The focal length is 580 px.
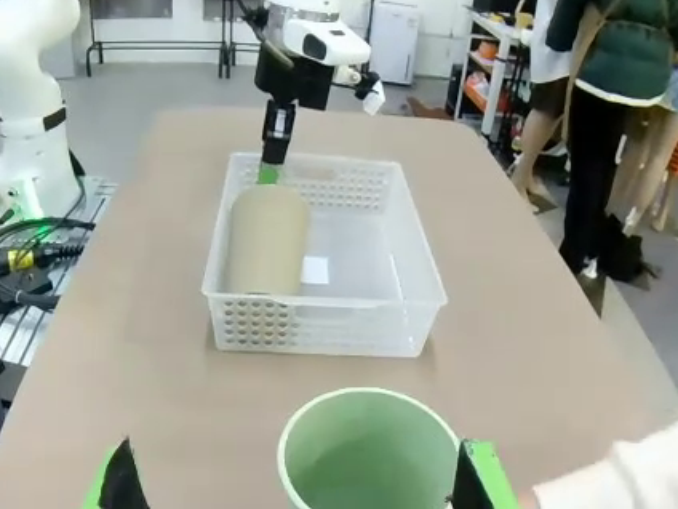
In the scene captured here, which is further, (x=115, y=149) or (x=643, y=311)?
(x=115, y=149)

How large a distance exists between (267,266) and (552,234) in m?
2.228

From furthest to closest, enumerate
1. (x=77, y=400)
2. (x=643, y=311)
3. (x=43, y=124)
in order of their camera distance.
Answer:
(x=643, y=311), (x=43, y=124), (x=77, y=400)

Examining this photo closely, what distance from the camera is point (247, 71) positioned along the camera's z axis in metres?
3.786

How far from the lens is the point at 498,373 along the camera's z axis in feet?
1.746

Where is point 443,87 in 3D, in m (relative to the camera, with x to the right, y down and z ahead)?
(0.750, -1.179, 3.977)

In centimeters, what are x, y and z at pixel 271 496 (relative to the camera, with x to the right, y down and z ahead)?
(-4.8, 17.7, 40.0)

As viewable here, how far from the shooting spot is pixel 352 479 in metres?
0.306

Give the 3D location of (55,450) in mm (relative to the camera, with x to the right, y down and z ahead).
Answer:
(-221, 153, 402)

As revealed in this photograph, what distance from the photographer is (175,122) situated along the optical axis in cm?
95.8

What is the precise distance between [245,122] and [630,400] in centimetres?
74.4

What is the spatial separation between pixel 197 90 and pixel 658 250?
2.724 m

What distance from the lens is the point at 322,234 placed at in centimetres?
69.9

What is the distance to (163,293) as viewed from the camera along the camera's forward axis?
57.8 cm

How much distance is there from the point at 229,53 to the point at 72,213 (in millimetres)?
3074

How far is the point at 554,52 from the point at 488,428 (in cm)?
192.2

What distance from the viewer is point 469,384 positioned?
518 mm

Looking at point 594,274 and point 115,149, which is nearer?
point 594,274

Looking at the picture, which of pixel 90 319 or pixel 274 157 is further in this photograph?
pixel 274 157

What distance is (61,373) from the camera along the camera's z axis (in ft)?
1.542

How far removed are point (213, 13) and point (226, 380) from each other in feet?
11.944

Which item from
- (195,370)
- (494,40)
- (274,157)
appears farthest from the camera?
(494,40)

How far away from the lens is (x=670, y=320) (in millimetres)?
2063
